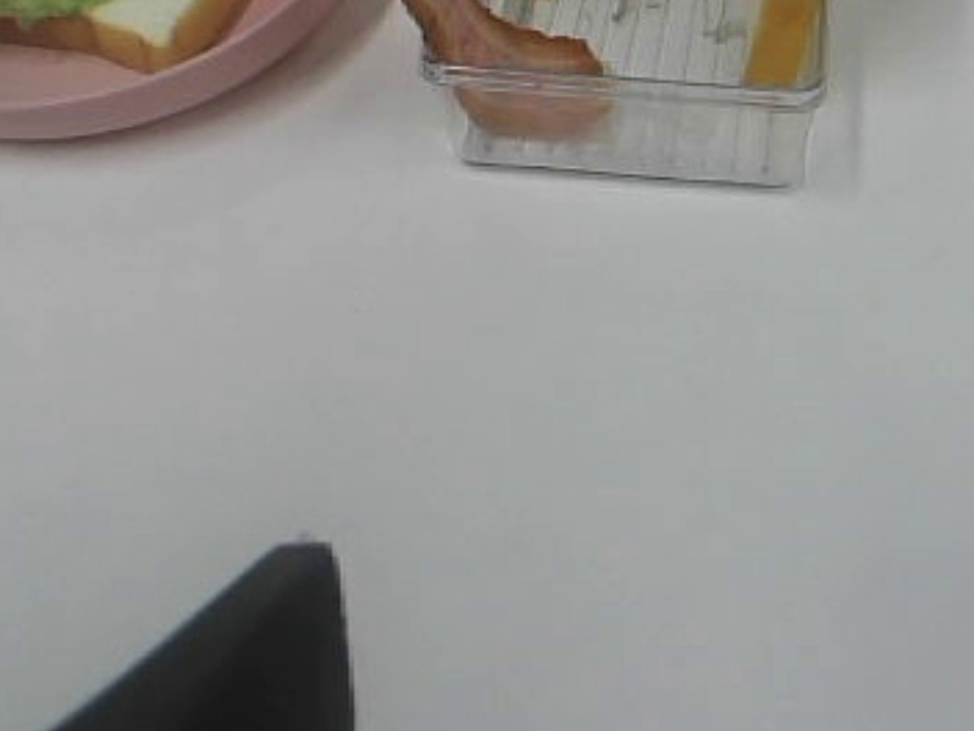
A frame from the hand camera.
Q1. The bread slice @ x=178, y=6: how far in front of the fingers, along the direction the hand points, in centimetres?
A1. 39.6 centimetres

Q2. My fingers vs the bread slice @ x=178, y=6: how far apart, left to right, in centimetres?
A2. left 17.2 centimetres

